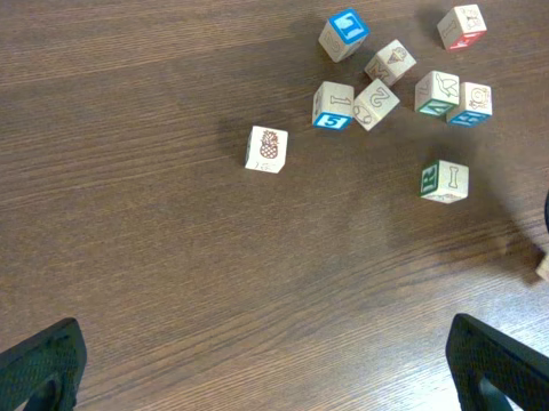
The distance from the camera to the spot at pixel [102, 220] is 30 centimeters.
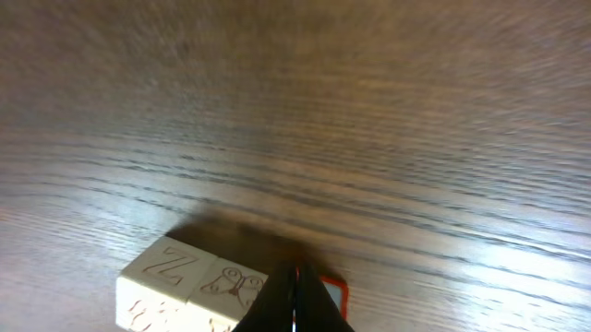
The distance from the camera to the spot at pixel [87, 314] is 18 centimeters.
